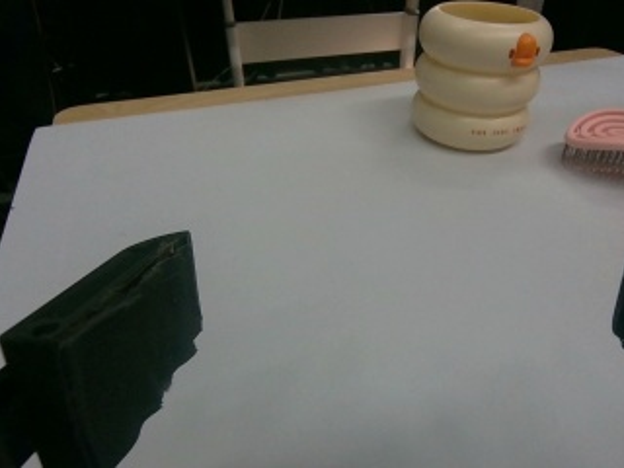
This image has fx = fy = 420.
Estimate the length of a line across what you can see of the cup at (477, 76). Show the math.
Actual size ≈ 9.8 cm
Edge pixels: (415, 70), (539, 82)
Size in the image = √((539 - 415)² + (82 - 70)²) = 125 px
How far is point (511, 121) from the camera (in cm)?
34.0
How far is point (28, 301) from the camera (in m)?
0.212
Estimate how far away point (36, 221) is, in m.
0.263
